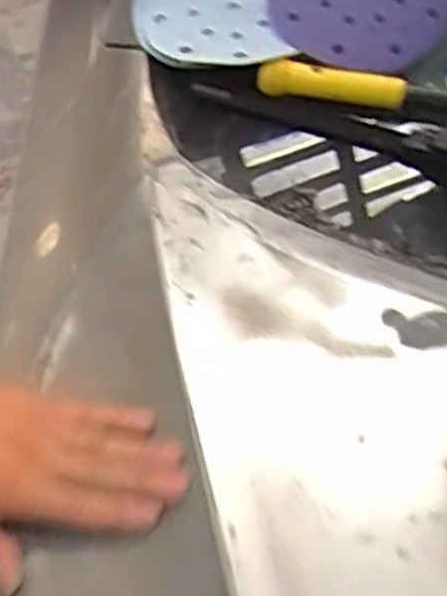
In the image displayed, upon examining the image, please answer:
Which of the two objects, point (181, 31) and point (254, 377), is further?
point (181, 31)

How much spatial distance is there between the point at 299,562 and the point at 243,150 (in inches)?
15.16

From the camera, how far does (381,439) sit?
1.427 feet

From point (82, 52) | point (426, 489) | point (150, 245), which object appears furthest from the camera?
point (82, 52)

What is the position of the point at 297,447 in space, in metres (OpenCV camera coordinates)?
(0.041, 0.084, 0.431)

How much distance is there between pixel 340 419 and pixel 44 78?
55.0 centimetres

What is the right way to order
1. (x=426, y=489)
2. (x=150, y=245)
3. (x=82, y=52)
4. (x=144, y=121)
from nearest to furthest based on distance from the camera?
(x=426, y=489) < (x=150, y=245) < (x=144, y=121) < (x=82, y=52)

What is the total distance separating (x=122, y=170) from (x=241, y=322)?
0.199 meters

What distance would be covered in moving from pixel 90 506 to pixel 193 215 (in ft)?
0.727

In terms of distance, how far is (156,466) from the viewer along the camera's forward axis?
0.430 meters

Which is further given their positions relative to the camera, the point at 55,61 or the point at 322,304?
the point at 55,61

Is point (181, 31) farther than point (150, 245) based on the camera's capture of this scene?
Yes

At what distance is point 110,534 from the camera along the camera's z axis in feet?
1.391

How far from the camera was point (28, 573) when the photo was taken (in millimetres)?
417

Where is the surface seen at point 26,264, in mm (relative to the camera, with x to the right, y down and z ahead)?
(-178, -30, 680)

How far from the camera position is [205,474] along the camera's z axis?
0.420 meters

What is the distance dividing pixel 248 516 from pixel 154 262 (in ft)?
0.647

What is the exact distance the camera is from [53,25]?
820mm

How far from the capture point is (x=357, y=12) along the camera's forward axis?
62.5 cm

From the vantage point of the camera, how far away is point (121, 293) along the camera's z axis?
530 mm

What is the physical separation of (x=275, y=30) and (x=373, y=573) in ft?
1.388

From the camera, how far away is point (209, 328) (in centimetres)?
48.5

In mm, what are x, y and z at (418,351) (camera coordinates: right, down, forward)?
(119, 34, 480)
